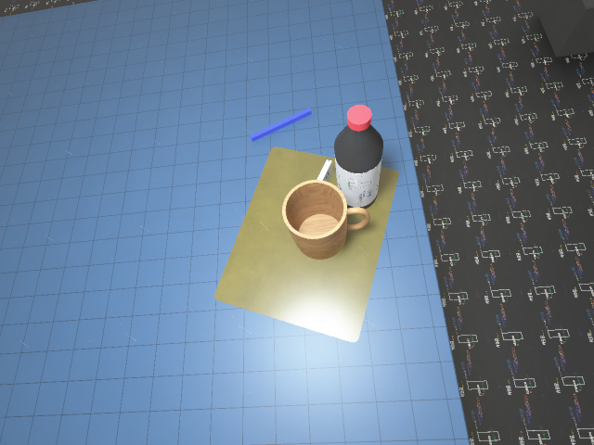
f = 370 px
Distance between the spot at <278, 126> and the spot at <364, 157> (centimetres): 27.8
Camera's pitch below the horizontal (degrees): 66
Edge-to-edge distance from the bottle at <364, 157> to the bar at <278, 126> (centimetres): 16.4
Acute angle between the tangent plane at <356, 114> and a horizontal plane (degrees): 0
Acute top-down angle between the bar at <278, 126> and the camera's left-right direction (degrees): 25
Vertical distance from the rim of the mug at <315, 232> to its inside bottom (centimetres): 10.7
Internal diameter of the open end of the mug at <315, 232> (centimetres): 8.4
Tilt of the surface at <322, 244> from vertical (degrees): 1
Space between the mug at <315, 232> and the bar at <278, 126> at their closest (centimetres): 19.5
